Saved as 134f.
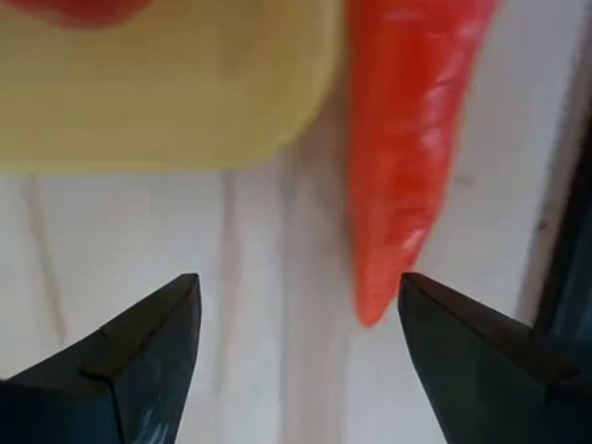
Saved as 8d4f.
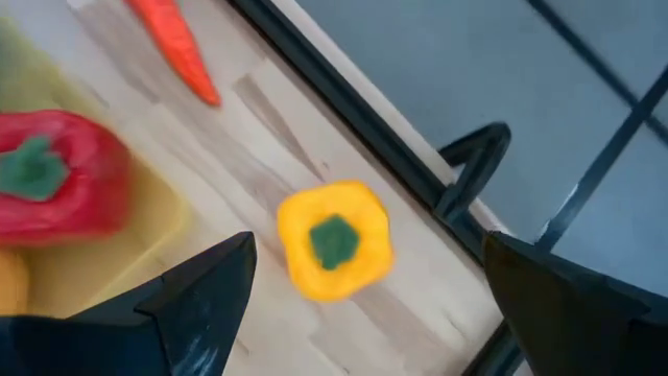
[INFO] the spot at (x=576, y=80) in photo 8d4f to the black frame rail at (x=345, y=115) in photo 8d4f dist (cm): 164
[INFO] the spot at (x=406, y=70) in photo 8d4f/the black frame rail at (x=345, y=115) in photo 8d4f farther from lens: spot at (x=406, y=70) in photo 8d4f
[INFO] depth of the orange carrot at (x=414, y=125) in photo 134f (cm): 12
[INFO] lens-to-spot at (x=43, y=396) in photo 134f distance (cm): 4
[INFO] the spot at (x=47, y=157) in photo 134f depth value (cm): 13
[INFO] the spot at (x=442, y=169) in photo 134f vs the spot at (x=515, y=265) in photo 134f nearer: spot at (x=442, y=169) in photo 134f
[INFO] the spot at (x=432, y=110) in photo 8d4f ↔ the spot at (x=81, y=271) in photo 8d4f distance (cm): 123
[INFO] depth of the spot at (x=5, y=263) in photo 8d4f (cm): 18
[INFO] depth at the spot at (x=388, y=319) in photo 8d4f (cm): 27
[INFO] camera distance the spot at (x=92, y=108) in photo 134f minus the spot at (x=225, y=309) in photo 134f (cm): -3
